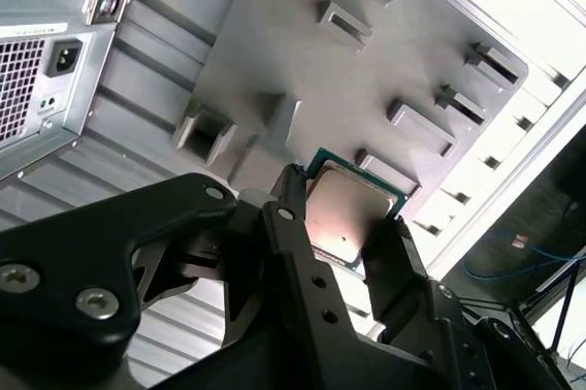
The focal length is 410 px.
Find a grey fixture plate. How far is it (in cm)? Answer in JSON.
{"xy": [273, 51], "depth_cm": 30.7}
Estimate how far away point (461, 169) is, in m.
0.358
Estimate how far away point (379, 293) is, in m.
0.139
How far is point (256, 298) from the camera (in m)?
0.098
